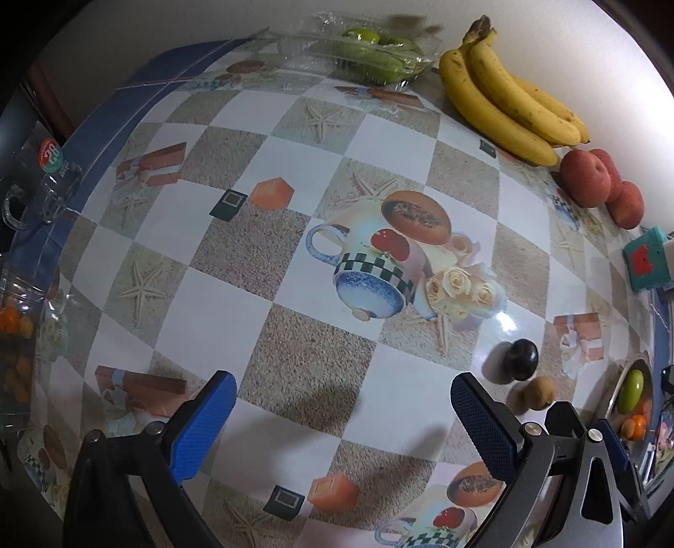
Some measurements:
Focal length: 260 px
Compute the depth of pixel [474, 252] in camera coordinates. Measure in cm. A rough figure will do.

17 centimeters or so.

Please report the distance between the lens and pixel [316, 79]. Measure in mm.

Estimated at 208 millimeters.

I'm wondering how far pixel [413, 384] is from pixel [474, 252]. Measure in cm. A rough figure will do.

About 10 centimeters apart.

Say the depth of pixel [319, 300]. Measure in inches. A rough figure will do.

I'd estimate 6 inches.

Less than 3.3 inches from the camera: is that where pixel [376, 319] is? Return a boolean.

false

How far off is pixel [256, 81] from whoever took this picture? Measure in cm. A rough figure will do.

That's 20 centimeters.

